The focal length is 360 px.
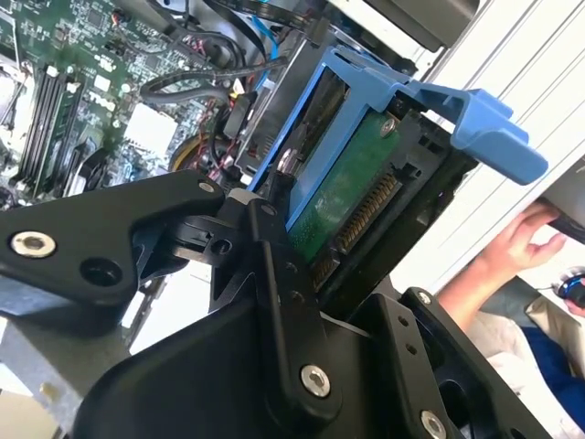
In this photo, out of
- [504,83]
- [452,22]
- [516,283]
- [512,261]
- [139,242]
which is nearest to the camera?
[139,242]

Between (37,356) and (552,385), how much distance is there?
0.907 m

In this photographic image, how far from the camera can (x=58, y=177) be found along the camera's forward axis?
16.12 inches

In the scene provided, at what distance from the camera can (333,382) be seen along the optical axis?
6.7 centimetres

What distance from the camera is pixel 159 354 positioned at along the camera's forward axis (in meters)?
0.063

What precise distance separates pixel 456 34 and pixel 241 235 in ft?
0.620

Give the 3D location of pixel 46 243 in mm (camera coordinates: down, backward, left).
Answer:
(5, -66, 45)

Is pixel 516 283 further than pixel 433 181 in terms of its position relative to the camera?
Yes

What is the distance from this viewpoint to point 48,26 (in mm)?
344

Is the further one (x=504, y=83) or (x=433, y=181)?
(x=504, y=83)

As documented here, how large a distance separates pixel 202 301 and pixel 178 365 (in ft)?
0.884

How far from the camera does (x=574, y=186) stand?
0.444m

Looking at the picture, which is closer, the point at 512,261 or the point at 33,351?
the point at 33,351

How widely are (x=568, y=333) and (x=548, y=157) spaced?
53.6 centimetres

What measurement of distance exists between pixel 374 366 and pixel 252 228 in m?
0.048

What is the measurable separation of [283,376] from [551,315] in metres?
0.942

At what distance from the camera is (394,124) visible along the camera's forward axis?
0.345 feet

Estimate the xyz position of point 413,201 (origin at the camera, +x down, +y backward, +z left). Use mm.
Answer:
(-4, -96, -32)

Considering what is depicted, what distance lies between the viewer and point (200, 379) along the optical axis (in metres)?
0.063

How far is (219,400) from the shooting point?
6.1 cm

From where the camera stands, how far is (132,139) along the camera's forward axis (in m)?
0.394

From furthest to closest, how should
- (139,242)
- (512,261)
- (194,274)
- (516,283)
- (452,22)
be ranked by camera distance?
(516,283), (512,261), (194,274), (452,22), (139,242)

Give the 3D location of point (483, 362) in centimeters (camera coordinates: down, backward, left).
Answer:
(4.0, -9.9, -5.3)
